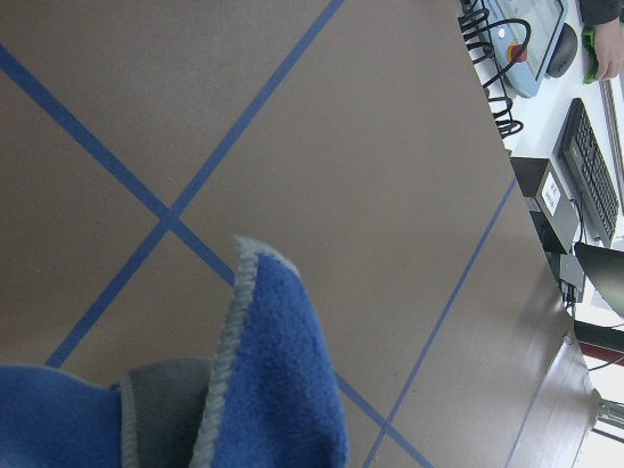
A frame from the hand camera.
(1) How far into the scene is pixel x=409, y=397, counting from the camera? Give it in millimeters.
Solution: ~662 mm.
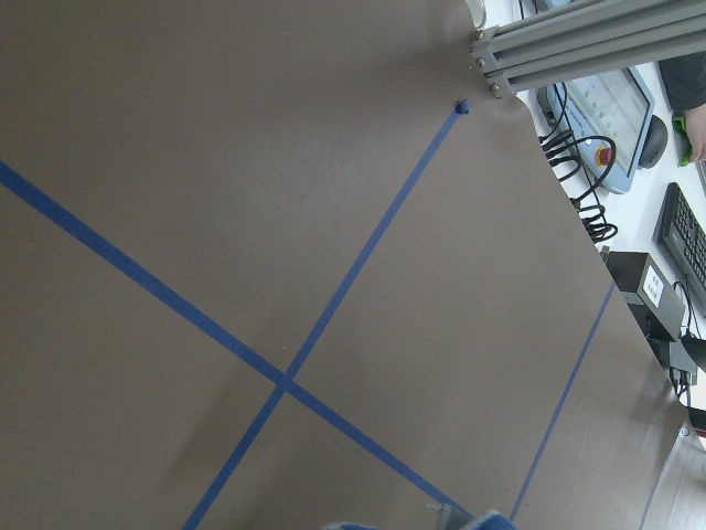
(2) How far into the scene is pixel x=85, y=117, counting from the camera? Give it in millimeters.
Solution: ~313 mm.
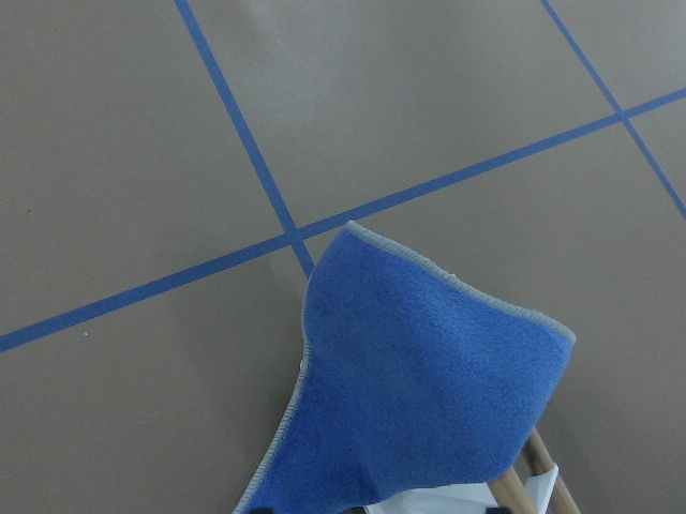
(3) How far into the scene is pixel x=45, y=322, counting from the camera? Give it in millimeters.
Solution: ~323 mm.
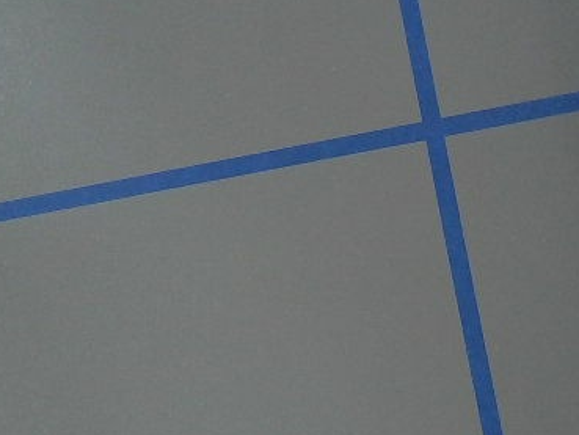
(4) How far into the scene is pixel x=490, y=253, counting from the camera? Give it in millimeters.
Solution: ~374 mm.
